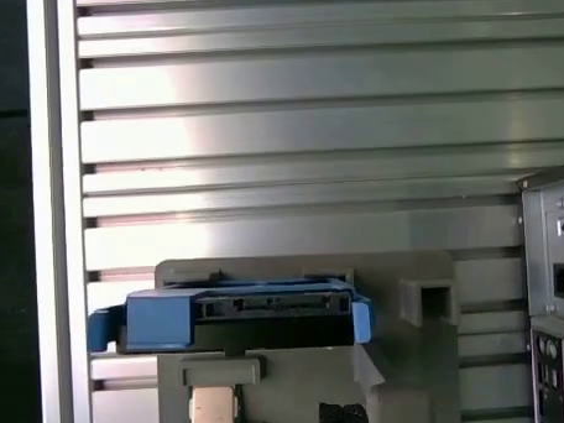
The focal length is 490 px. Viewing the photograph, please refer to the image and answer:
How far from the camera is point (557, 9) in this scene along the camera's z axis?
36.4 cm

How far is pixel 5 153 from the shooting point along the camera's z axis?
3.926 feet

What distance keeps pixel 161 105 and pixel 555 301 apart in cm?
31.7

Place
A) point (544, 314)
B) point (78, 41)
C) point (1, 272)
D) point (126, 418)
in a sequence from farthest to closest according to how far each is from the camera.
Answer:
point (1, 272) → point (78, 41) → point (126, 418) → point (544, 314)

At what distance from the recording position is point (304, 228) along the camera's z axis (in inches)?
14.17

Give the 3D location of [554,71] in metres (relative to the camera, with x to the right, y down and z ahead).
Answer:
(0.207, -0.107, 0.361)

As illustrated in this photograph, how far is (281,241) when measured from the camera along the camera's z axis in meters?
0.360

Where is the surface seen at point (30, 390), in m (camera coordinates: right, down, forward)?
(-0.580, 0.413, 1.143)

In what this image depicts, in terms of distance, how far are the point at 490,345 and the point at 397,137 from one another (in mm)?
169

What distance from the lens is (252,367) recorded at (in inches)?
13.33

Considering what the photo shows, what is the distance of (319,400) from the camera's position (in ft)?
1.128

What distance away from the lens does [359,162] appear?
0.363 m

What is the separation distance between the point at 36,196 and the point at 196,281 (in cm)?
14.2

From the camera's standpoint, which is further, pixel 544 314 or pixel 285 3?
pixel 285 3

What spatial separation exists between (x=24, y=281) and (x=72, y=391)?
92.0cm

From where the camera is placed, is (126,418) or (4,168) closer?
(126,418)

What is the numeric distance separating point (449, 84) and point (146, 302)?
27.6 cm

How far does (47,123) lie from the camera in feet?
1.228

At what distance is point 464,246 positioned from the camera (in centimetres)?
35.4

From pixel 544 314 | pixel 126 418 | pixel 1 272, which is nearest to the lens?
pixel 544 314

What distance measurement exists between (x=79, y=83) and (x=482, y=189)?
1.023ft

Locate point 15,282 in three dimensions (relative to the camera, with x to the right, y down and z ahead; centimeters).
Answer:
(-62.0, 16.7, 116.8)

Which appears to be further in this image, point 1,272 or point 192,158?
point 1,272
